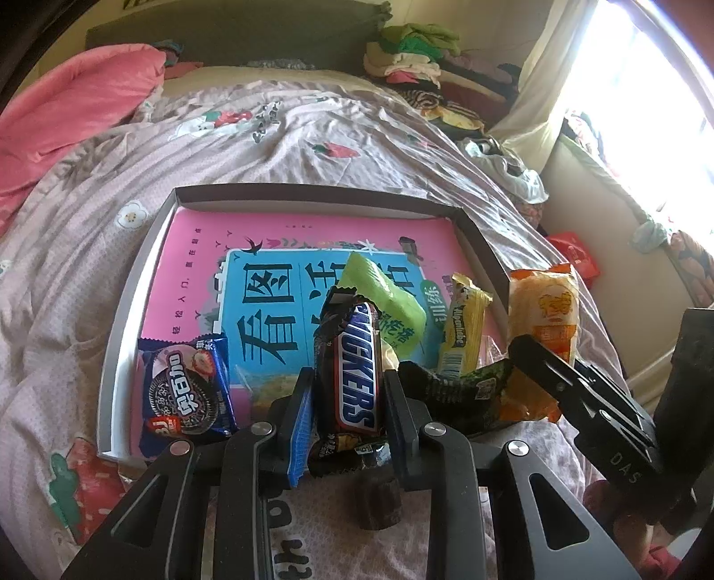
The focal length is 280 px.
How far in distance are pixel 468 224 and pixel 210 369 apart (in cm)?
27.5

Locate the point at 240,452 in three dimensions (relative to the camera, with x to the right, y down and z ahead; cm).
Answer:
(-3.2, 4.2, 6.6)

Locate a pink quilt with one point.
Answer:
(76, 116)

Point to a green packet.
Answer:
[384,299]

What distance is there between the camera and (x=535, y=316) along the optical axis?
12.9cm

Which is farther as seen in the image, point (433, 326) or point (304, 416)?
point (433, 326)

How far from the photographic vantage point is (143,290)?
0.157 m

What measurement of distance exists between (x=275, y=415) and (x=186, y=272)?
0.151m

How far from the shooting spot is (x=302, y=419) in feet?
0.287

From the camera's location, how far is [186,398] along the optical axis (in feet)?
0.380

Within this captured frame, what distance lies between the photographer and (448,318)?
192 millimetres

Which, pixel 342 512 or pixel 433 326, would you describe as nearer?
pixel 342 512

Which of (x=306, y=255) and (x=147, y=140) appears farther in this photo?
(x=147, y=140)

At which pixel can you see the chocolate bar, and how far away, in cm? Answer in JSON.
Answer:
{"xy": [357, 370], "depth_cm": 10.5}

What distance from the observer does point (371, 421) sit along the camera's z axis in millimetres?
98

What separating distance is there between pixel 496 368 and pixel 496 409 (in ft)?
0.087

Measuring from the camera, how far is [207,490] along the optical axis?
0.198 ft

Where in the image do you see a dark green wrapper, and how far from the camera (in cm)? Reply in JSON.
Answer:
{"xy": [464, 393], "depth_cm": 13.1}

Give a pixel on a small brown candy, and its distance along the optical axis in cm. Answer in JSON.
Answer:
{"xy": [379, 504], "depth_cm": 11.9}

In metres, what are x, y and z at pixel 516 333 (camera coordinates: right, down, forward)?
(0.094, 0.016, 0.138)

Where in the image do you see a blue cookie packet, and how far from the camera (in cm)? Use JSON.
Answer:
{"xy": [190, 393], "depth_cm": 11.8}

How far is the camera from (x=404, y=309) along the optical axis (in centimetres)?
16.0

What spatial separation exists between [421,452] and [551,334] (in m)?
0.109
